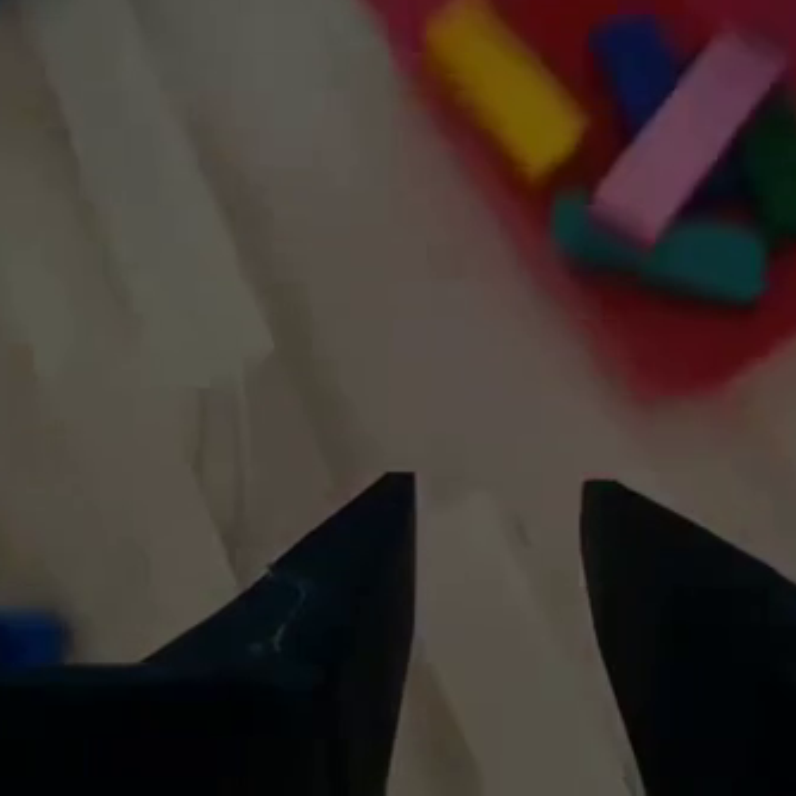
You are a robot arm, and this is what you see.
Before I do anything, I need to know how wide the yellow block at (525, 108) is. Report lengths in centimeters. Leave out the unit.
3
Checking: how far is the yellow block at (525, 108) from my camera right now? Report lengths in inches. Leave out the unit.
11
